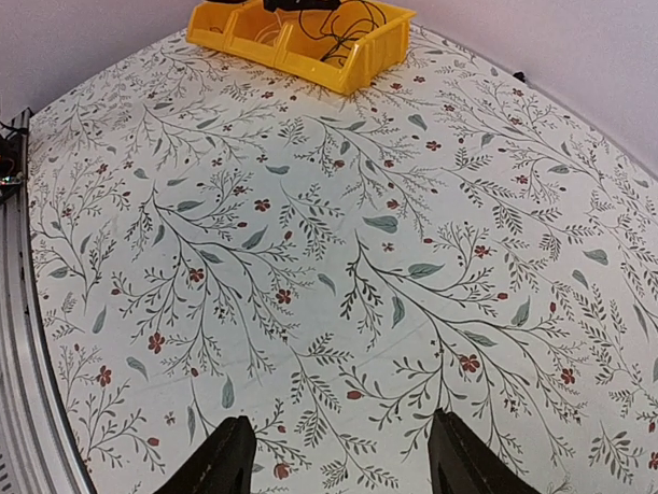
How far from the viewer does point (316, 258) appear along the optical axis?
327mm

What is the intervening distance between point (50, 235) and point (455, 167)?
49.4 cm

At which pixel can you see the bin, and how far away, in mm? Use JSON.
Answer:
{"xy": [301, 54], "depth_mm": 471}

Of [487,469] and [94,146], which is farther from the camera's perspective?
[94,146]

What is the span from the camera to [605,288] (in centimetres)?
28.3

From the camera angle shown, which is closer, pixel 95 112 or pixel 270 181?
pixel 270 181

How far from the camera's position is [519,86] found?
45.5cm

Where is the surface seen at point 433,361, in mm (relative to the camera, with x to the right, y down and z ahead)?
(81, 89, 269)

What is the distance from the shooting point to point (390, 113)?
1.406 feet

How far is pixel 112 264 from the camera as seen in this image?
1.119ft

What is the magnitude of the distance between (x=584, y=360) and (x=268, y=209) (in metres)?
0.33

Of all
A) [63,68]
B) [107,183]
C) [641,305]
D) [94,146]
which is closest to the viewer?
[641,305]

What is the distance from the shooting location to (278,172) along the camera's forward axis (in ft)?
1.27

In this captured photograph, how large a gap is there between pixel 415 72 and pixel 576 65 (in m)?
0.24

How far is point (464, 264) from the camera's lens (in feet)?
1.02

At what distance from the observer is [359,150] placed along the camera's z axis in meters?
0.40

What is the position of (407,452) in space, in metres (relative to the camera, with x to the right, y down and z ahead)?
(0.057, 0.149, 0.234)

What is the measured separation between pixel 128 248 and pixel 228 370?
0.18 metres
